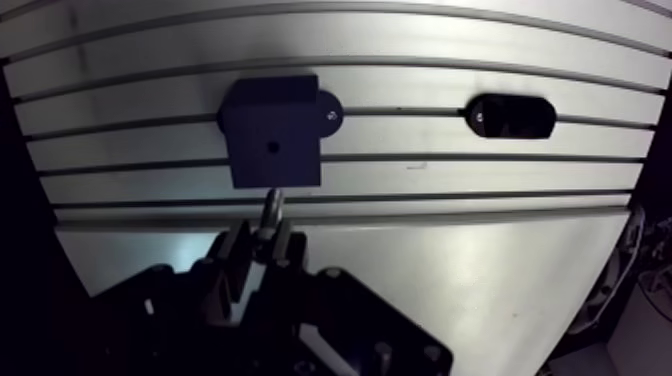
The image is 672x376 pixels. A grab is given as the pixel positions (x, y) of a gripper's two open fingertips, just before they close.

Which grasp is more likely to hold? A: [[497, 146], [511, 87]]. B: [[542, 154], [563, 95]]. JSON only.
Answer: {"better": "A", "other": "slips"}

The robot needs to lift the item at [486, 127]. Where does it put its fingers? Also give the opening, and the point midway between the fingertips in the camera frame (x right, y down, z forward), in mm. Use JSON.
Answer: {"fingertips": [[511, 82], [517, 146]], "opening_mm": 73, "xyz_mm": [185, -83, 349]}

